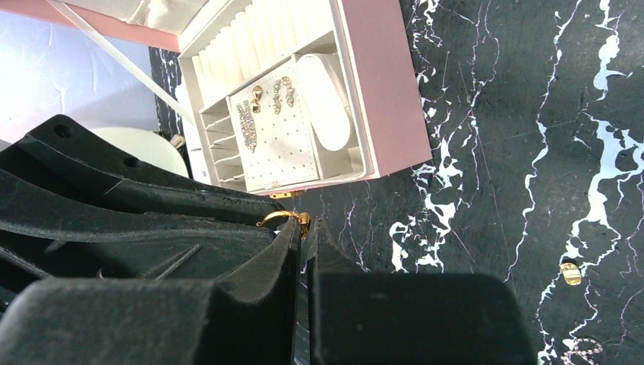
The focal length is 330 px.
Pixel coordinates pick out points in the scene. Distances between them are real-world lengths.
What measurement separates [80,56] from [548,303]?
0.776 meters

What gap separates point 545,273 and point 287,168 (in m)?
0.209

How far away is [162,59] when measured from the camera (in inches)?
23.29

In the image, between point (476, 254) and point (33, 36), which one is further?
point (33, 36)

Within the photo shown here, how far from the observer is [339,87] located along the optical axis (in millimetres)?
219

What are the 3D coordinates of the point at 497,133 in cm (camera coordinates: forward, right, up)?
(23.3, 12.5, 3.7)

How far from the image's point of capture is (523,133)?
0.221 meters

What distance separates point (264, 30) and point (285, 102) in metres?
0.068

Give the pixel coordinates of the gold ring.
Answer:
(279, 217)

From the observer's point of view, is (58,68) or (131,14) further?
(58,68)

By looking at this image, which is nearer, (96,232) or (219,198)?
(96,232)

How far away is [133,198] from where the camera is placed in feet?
0.497

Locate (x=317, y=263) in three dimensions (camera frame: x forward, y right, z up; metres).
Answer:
(0.090, -0.002, -0.021)

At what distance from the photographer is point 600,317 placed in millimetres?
214

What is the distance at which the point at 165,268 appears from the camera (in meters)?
0.147

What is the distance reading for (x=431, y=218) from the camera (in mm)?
285

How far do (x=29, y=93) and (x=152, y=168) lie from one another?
0.599m

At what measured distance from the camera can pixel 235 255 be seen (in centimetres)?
14.4
